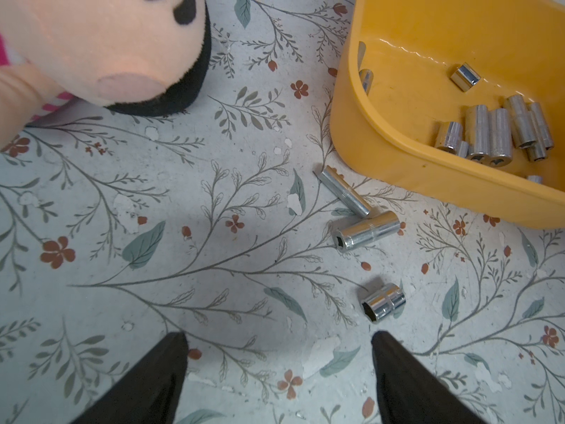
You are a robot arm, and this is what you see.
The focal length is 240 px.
Nearer to camera: the spot at pixel (x=446, y=304), or the spot at pixel (x=548, y=174)?
Answer:
the spot at pixel (x=446, y=304)
Is the spot at pixel (x=242, y=51) less than 110mm away from where the picture was taken?
Answer:
no
I need to know: is the spot at pixel (x=382, y=182) over 470mm from the camera?
Answer:
no
distance from camera to the spot at pixel (x=414, y=374)? Use mm. Roughly is fine.
Answer:
65mm
What's the camera depth reading for the spot at pixel (x=390, y=276)? Use mm. Roughly is fine.
Answer:
176mm
